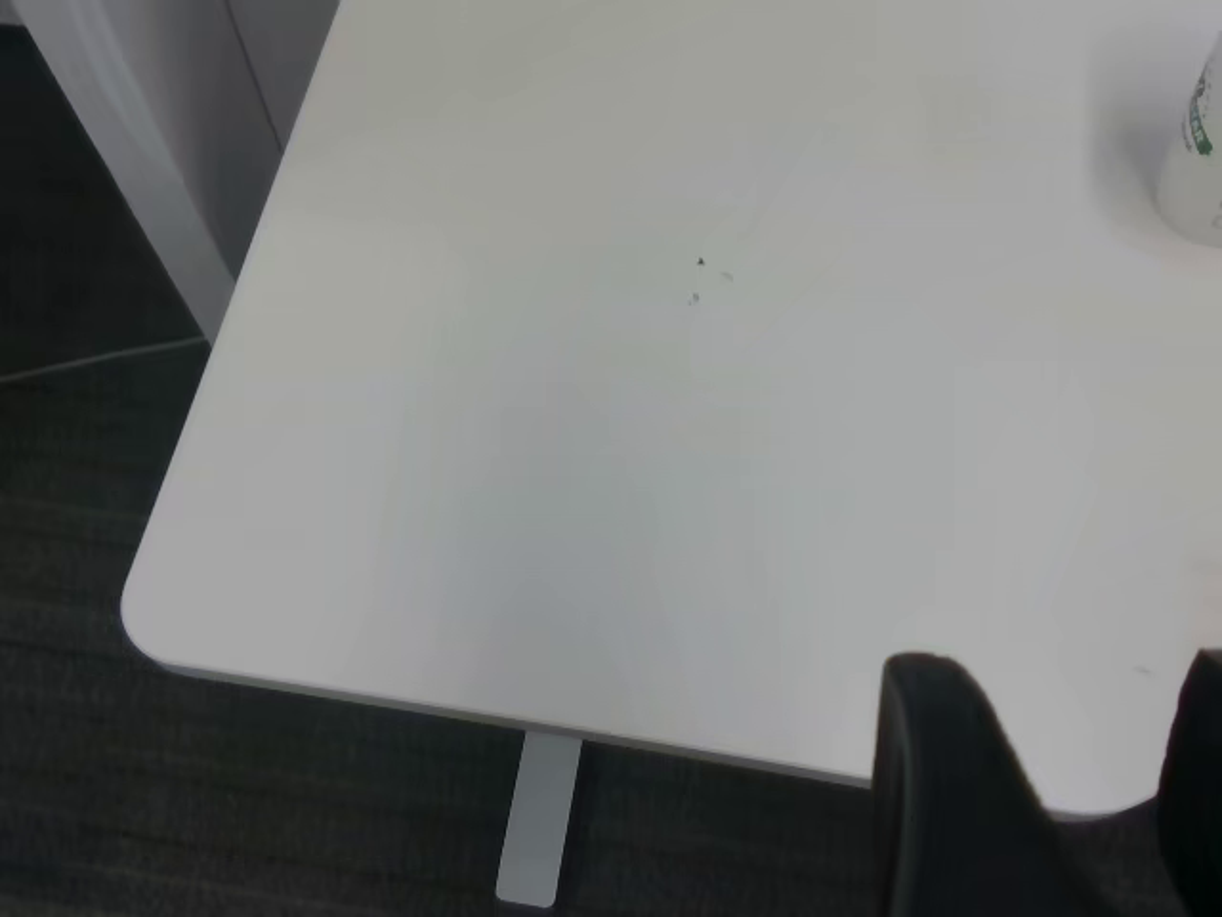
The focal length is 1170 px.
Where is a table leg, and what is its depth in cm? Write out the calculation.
Pixel: (531, 851)
Endpoints: (510, 815), (567, 825)
Apparent size = √((567 - 510)² + (825 - 815)²) = 58 px
Actual size ≈ 6.6 cm
Depth = focal length × actual size / apparent size = 1170 × 6.6 / 58 = 133.1 cm
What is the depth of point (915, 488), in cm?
51.9
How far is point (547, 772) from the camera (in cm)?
137.4
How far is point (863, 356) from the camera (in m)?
0.55
